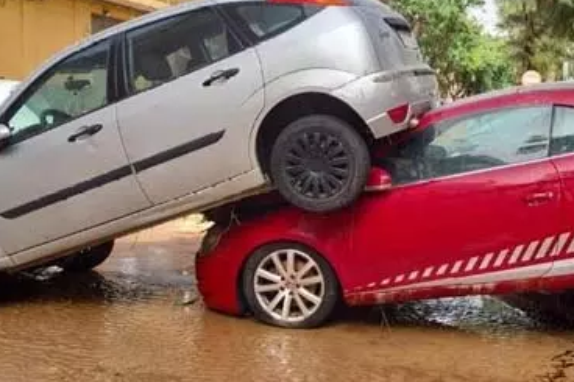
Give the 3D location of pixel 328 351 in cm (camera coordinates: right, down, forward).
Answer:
(25, 98, 578)

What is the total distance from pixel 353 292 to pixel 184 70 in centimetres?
176

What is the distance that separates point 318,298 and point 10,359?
1.91 metres

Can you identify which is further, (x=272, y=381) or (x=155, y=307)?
(x=155, y=307)

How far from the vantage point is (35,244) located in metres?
6.65

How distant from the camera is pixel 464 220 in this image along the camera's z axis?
5.71 m

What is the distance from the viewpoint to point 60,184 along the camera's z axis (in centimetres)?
641

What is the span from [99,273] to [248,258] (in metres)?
2.69

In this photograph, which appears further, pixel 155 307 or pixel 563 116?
pixel 155 307

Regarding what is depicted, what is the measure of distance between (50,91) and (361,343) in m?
2.66

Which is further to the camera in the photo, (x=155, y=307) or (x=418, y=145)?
(x=155, y=307)

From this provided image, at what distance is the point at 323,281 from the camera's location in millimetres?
6116

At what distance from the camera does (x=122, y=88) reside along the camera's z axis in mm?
6238

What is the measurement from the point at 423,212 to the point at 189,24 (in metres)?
1.91

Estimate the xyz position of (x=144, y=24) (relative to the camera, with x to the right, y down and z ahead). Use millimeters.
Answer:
(-928, -1088, 6305)

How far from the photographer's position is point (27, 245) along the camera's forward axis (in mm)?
6676

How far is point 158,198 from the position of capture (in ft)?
20.4

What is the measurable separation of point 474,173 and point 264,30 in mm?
1566

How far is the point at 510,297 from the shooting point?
7338 millimetres

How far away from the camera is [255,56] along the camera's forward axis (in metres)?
5.87

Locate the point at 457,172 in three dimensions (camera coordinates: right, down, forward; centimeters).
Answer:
(105, -12, 583)
